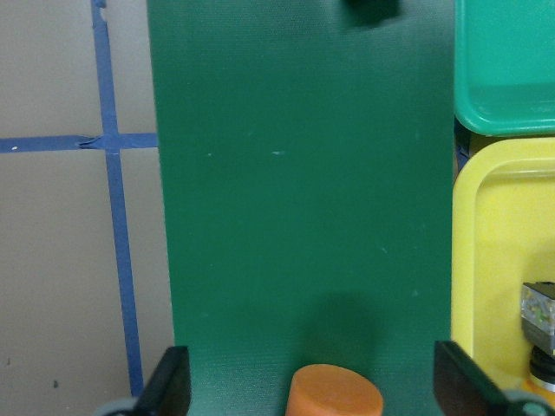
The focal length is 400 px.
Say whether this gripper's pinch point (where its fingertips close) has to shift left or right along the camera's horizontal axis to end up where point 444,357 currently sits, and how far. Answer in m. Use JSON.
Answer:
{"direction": "right", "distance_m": 0.044}

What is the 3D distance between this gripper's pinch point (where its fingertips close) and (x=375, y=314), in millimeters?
65

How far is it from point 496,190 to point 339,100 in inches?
5.61

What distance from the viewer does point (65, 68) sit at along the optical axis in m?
0.271

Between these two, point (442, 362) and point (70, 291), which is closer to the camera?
point (442, 362)

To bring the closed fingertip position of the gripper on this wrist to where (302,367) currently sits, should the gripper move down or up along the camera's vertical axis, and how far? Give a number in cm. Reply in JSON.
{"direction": "down", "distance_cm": 2.8}

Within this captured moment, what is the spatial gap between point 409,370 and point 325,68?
0.535 feet

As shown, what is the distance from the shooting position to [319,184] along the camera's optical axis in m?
0.205

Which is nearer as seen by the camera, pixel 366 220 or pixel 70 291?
pixel 366 220

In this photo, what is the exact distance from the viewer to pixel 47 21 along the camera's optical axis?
0.268 m

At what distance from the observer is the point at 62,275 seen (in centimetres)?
28.8

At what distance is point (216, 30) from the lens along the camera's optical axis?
19.7 centimetres

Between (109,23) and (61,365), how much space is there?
0.245 m

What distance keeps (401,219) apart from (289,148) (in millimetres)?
68

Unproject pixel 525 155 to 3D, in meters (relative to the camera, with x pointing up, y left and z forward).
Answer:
(0.031, -0.146, 0.240)

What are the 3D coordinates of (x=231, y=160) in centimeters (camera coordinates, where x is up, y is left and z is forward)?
(2.4, 2.4, 20.4)

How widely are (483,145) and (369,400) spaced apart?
178mm

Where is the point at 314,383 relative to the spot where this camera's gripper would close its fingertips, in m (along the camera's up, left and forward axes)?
(-0.031, -0.006, 0.044)

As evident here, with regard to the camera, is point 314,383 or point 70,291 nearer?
point 314,383

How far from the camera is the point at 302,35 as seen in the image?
196 millimetres

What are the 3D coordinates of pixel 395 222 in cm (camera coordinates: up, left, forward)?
(-0.7, -5.9, 20.6)

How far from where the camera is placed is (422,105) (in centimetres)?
19.9

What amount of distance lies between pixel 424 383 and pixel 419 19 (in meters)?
0.186

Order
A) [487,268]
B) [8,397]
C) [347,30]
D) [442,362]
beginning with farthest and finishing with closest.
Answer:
[8,397], [487,268], [347,30], [442,362]

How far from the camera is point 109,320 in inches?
11.47

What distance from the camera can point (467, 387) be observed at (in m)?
0.118

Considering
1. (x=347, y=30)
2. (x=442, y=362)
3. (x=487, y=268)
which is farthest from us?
(x=487, y=268)
